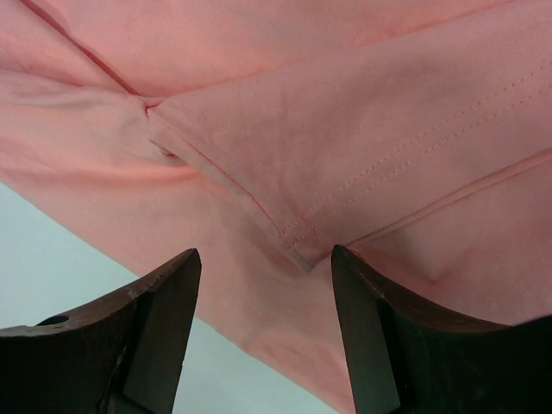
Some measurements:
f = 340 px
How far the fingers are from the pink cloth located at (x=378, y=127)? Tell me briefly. Approximately 71 millimetres.
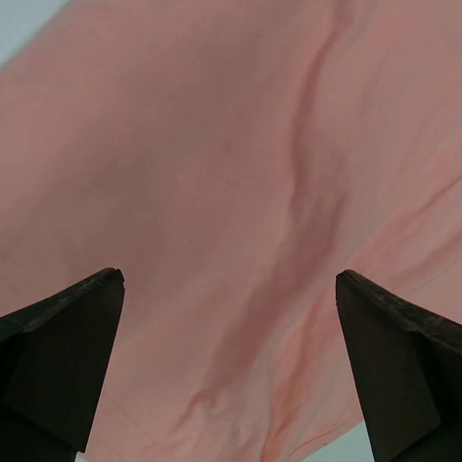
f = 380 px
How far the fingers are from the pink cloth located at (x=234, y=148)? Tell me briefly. Approximately 82 millimetres.
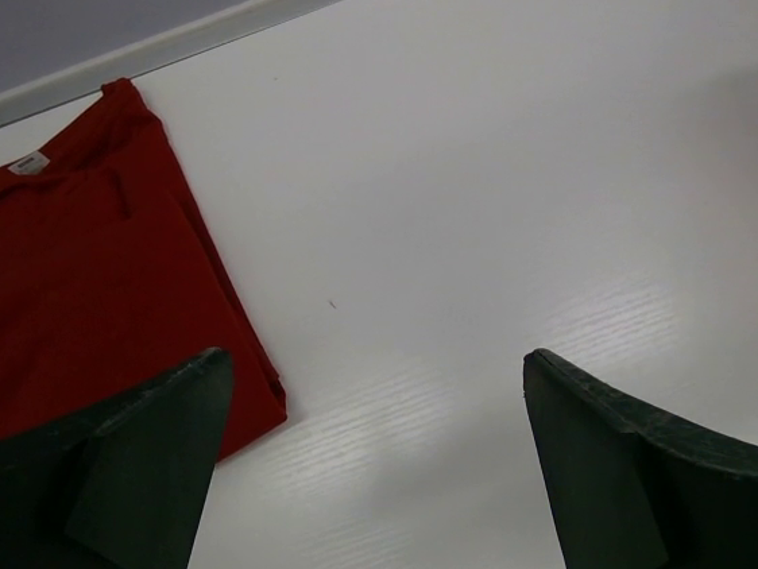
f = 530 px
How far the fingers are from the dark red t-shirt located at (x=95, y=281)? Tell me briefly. Approximately 282 millimetres.
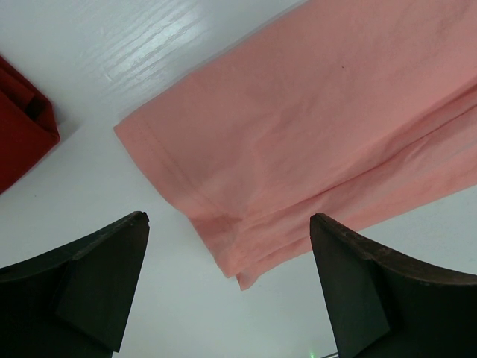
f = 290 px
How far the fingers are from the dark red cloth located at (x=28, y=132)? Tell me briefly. Approximately 136 millimetres.
